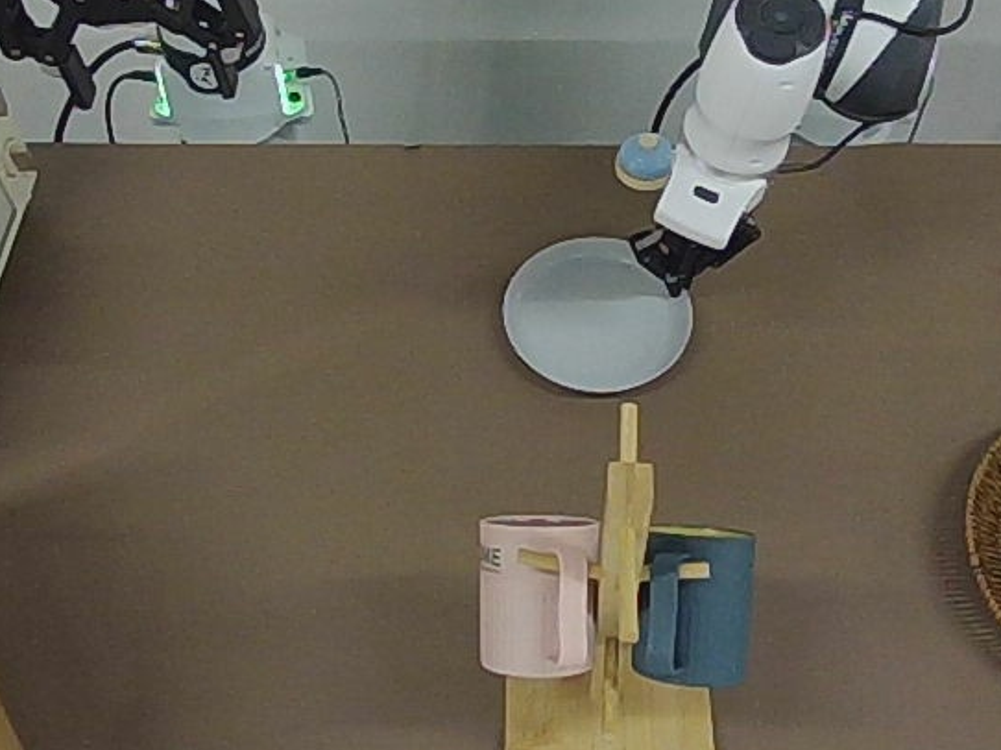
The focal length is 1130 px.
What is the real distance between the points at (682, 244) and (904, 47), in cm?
26.0
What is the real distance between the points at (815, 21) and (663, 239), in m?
0.258
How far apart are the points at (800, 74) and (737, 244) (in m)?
0.262
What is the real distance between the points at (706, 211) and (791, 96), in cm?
11.8
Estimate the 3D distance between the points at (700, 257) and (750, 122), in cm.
22.3
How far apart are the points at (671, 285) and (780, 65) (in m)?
0.326
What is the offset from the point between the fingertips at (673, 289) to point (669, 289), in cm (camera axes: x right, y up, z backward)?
-0.6, -0.1, 1.9
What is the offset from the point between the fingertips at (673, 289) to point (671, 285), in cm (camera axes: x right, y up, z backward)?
-0.4, 0.2, 2.2
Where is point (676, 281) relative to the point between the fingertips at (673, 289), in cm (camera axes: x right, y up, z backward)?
0.0, 0.5, 3.2
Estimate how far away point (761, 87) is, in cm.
83.5
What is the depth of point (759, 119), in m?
0.858
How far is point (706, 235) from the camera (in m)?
0.916
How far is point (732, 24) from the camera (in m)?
0.830
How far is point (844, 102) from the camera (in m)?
0.923
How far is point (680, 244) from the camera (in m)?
1.037
